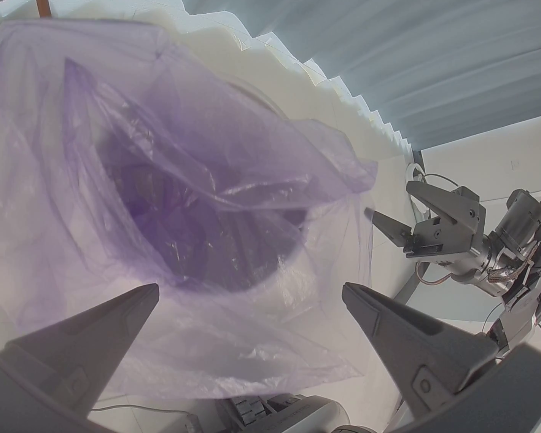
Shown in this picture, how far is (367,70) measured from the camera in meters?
0.658

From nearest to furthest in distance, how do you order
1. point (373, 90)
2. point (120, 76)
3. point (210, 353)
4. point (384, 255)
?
point (120, 76), point (210, 353), point (373, 90), point (384, 255)

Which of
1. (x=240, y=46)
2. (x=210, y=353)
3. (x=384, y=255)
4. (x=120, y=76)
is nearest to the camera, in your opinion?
(x=120, y=76)

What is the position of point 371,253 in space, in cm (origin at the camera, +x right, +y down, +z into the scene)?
(46.2, 17.6, 85.9)

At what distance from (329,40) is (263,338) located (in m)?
0.929

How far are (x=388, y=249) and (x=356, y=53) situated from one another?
924mm

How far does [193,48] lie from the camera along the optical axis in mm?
385

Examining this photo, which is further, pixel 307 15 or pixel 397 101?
pixel 397 101

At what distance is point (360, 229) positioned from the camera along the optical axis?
790 millimetres

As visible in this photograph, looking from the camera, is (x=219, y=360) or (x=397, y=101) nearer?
(x=219, y=360)

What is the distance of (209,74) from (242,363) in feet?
2.447

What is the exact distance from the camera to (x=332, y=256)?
664mm

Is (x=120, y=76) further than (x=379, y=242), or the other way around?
(x=379, y=242)

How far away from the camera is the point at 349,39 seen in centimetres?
48.8

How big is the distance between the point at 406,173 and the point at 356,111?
763mm

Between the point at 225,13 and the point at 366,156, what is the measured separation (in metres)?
0.844

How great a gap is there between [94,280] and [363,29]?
0.954m

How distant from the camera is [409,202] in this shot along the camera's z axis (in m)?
1.327

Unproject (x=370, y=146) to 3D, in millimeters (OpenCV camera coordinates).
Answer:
(525, -348, 932)

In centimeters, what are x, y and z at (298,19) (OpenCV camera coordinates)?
(11.2, -61.2, 44.1)

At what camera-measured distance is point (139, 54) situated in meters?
0.291

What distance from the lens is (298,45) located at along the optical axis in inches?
21.10

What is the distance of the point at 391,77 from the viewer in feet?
2.235
